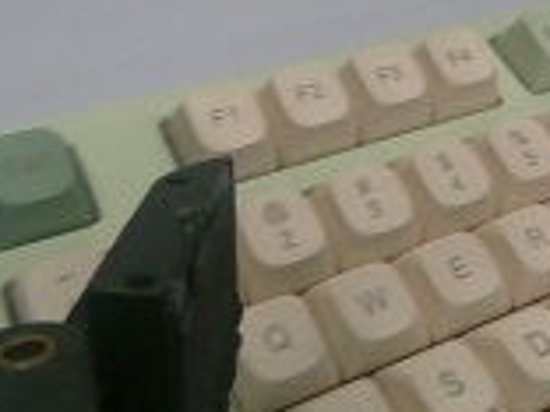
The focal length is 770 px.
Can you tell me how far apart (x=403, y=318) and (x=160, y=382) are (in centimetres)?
6.9

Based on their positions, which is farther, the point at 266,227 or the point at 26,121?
the point at 26,121

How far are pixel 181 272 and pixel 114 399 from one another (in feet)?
0.044

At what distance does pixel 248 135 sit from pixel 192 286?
76 mm

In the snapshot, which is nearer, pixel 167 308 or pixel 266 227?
pixel 167 308

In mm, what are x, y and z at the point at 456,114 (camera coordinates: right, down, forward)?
(41, -21, 170)

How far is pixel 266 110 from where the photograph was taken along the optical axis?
0.514 feet

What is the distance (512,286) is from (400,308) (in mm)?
25

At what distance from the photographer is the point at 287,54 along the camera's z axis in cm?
22.4

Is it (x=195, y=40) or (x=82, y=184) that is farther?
(x=195, y=40)

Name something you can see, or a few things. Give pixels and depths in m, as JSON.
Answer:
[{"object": "keyboard", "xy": [498, 117], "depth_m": 0.171}]

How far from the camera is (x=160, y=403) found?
7.3 cm

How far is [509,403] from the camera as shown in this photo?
12.8 cm

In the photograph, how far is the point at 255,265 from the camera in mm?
135

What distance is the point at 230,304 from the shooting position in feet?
0.303

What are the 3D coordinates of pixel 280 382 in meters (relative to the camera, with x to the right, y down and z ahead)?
(0.001, 0.028, 0.124)

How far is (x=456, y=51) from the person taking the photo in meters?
0.170

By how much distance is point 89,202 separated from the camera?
5.66 inches
